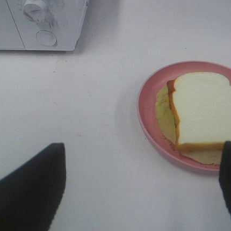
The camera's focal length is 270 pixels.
Give the distance from the end effector fingertips to the sandwich at (210, 110). In metres, please.
Answer: 0.286
how far in front of the tool tip is the round pink plate at (148, 99), along the approach
In metres, please.
Answer: 0.307
how far left-right is the round pink plate at (148, 99) relative to the hand
In metres, please.
Answer: right 0.016
